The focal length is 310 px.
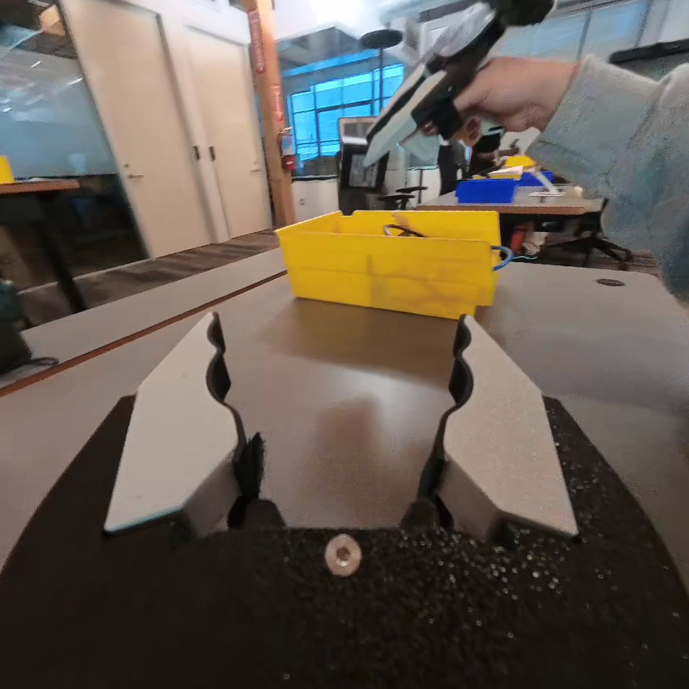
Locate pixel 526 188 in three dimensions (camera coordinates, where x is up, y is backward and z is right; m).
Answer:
(1.057, -2.099, 1.227)

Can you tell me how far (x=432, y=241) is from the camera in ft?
1.143

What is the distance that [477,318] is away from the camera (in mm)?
398

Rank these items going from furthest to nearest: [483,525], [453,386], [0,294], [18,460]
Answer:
[0,294] → [18,460] → [453,386] → [483,525]

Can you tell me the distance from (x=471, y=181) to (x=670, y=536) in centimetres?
179.3

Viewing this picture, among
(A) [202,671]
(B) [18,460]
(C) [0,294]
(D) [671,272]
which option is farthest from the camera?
(C) [0,294]

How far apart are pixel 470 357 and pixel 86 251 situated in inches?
166.26

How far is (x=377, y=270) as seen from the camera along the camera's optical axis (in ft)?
1.303

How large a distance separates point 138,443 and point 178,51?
198.90 inches

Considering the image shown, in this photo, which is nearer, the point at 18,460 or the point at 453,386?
the point at 453,386

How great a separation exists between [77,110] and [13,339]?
3.994 m

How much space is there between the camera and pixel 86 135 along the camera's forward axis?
9.682ft

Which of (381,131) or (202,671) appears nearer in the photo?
(202,671)

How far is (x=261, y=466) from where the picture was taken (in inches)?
8.33

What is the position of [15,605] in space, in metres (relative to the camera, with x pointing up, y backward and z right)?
(-0.039, -0.046, -0.050)

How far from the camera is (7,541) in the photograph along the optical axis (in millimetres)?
173

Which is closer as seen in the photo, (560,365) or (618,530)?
(618,530)

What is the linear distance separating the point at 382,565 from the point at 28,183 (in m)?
1.716

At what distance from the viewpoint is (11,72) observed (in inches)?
96.93

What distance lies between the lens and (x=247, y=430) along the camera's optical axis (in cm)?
24.1

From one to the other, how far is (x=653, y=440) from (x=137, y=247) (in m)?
4.432

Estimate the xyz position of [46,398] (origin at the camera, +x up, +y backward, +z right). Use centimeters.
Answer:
(-5.1, -28.7, -28.1)

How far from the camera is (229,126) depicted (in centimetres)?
419.7
